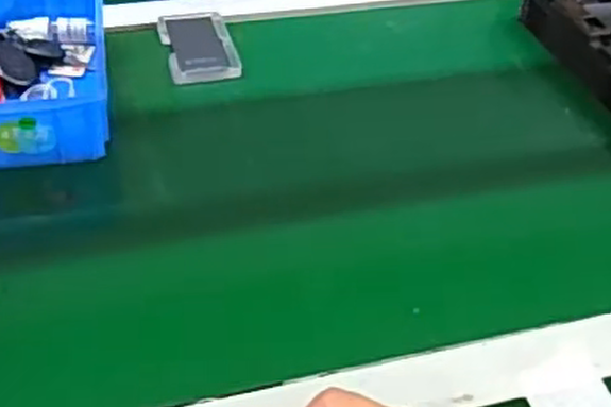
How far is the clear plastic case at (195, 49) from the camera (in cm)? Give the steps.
Opposite edges: (158, 20), (241, 76)
Actual size ≈ 9.1 cm
Apparent size = √((241 − 158)² + (76 − 20)²) = 100 px
Focal length ≈ 810 px
Depth = focal length × actual size ÷ apparent size = 810 × 9.1 ÷ 100 = 73.7 cm
